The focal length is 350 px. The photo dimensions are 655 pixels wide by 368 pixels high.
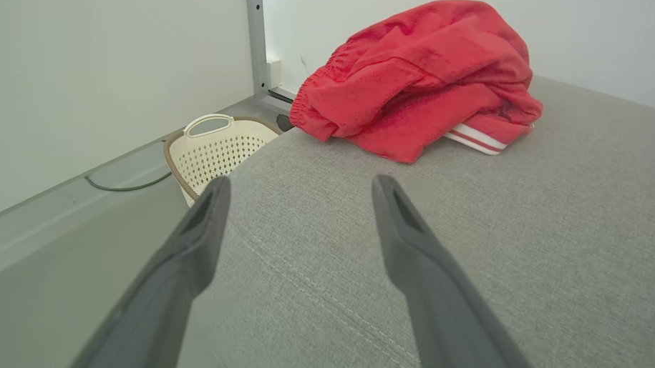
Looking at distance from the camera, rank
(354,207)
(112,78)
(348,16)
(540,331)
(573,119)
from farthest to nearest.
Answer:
(348,16)
(112,78)
(573,119)
(354,207)
(540,331)

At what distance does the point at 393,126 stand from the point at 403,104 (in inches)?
0.92

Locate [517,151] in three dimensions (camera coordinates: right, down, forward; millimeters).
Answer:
(168, -29, 320)

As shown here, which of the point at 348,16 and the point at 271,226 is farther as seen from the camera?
the point at 348,16

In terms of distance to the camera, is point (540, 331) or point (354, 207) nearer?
point (540, 331)

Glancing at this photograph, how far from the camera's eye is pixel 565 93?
1.411 feet

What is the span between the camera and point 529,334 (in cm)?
20.7

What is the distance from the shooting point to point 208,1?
773 mm

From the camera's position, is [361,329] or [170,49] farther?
[170,49]

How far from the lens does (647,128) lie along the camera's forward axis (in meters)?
0.360

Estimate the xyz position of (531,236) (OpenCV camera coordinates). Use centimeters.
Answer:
(14.1, 3.6, 25.0)

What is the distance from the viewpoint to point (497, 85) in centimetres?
32.0

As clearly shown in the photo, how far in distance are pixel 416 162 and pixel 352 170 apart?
0.185ft

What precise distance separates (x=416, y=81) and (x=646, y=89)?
1.719 ft

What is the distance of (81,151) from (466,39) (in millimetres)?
724

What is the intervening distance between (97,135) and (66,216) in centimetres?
18.9

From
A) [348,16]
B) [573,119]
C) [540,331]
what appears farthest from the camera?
[348,16]

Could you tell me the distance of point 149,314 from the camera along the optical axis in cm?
6.3

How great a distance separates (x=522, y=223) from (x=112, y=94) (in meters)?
0.745

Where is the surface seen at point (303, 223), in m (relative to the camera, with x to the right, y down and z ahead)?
(-0.019, 0.032, 0.280)

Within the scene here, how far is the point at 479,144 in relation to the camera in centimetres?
31.4

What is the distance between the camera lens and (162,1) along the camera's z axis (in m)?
0.683

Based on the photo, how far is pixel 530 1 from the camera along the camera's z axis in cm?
61.3
